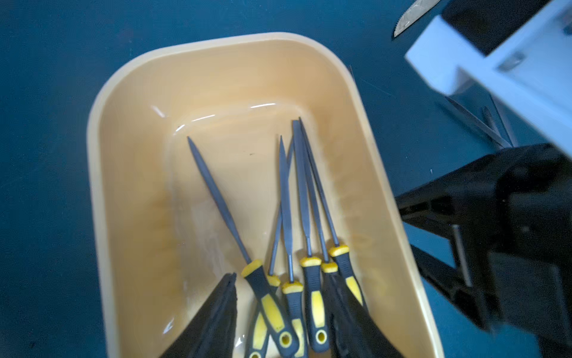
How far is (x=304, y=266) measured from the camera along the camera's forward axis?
0.519ft

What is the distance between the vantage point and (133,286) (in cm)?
10.9

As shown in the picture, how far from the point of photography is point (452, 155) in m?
0.209

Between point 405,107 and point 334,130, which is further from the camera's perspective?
point 405,107

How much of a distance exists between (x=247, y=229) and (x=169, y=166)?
0.081 metres

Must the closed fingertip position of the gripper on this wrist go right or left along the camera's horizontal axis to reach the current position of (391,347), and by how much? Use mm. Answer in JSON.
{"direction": "right", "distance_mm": 30}

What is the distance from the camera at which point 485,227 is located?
0.080m

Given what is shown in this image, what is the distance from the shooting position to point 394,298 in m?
0.127

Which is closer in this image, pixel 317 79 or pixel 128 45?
pixel 317 79

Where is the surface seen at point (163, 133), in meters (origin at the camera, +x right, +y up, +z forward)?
(-0.098, 0.032, 0.163)

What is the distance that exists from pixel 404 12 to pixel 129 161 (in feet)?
1.048

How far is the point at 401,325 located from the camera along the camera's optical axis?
12.4 cm

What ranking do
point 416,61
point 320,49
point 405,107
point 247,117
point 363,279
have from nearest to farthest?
point 416,61
point 320,49
point 363,279
point 247,117
point 405,107

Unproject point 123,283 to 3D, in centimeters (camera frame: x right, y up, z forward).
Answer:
(-8.3, -5.3, 10.3)

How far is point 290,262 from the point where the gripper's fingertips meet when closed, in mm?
68

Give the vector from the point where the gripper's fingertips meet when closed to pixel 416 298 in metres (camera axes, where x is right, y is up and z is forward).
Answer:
(0.073, -0.013, 0.014)

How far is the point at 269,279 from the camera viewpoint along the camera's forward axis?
157mm

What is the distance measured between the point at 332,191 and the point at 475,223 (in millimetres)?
98

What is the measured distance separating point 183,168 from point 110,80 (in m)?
0.072

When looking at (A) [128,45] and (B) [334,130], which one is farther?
(A) [128,45]

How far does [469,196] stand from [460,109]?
198 millimetres

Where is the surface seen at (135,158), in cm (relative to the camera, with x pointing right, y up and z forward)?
(-9.9, 1.0, 13.3)

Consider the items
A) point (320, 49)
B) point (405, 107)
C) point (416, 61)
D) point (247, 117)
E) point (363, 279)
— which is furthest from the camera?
point (405, 107)

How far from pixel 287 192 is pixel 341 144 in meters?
0.057

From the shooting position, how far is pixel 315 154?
180 millimetres

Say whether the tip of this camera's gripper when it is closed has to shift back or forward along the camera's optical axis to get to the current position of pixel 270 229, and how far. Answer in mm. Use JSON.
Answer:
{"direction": "forward", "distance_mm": 73}

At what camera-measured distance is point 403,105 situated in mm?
215
